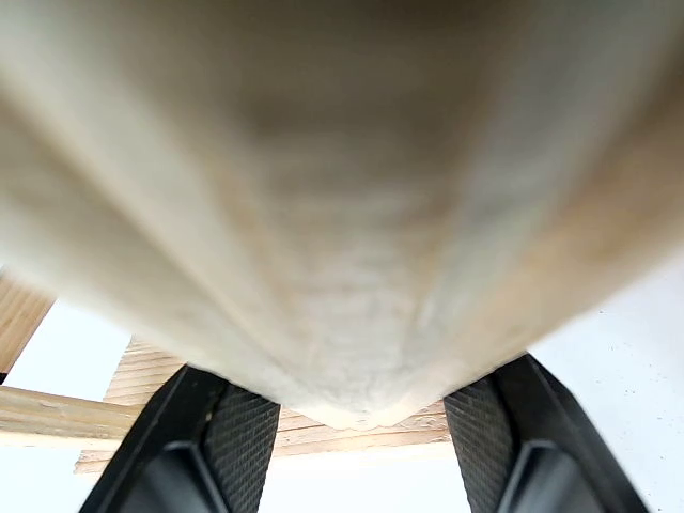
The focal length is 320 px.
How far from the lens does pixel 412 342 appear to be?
56 mm

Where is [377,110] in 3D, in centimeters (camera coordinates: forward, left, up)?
(3.4, -0.3, 1.8)

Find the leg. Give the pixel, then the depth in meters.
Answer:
[342, 215], 0.040 meters

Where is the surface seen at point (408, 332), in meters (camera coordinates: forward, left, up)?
(0.054, -0.009, -0.009)

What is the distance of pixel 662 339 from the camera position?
217mm

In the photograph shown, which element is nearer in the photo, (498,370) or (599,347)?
(498,370)

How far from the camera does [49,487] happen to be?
0.699ft

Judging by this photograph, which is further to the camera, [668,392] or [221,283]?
[668,392]

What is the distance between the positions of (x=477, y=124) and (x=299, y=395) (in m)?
0.063

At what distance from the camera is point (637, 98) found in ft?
0.120

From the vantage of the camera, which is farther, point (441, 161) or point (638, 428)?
point (638, 428)

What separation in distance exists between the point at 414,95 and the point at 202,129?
0.023m

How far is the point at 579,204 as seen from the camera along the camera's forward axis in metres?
0.043

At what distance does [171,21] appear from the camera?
0.031 m

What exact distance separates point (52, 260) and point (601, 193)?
0.244 ft

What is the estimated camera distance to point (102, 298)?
0.167 ft

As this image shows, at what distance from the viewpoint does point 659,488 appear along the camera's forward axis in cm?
16.8
